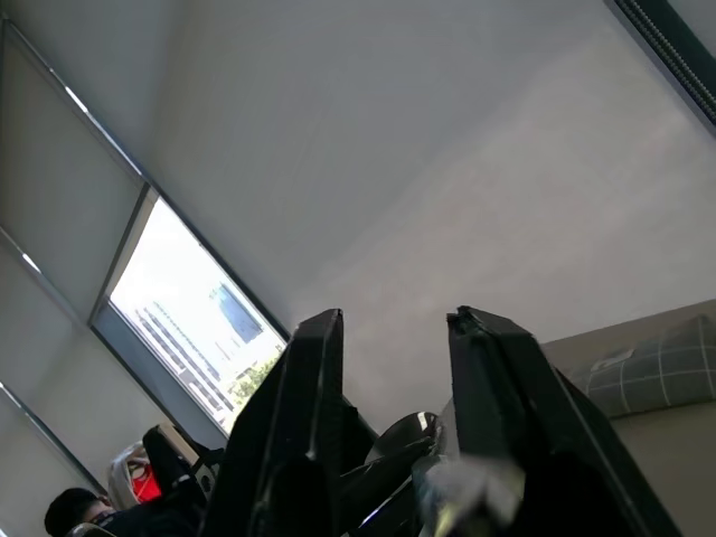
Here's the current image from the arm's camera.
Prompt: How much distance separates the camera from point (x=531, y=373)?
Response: 2.8 inches

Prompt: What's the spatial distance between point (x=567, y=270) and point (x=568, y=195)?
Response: 5.9 inches

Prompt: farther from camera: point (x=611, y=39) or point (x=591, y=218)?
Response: Point (x=591, y=218)

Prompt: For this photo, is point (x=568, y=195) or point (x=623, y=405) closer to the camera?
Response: Point (x=623, y=405)

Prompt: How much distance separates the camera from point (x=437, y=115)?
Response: 31.9 inches

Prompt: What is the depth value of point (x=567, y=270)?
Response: 32.6 inches

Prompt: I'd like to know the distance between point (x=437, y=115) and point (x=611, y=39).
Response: 11.3 inches

